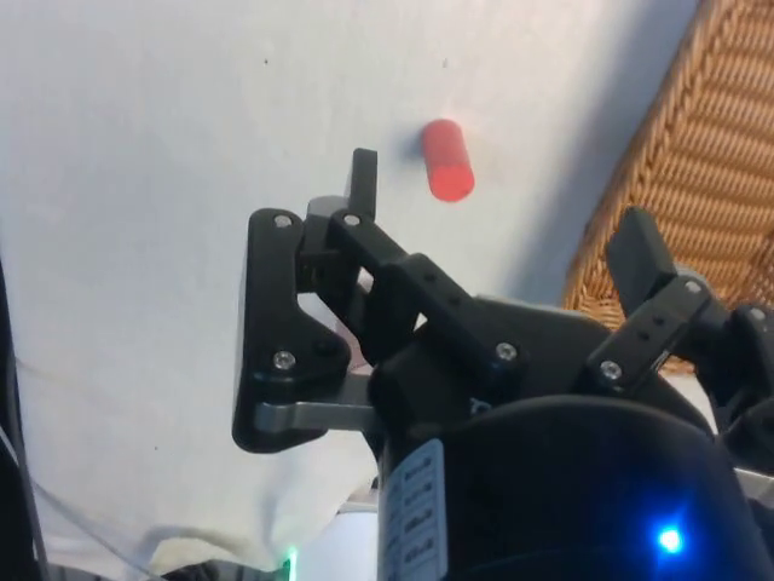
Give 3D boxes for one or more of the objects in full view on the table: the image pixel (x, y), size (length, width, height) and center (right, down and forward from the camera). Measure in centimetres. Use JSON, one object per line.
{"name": "red cylinder", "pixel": [450, 173], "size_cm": [2.9, 2.8, 6.3], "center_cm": [4.0, -9.0, 49.0]}

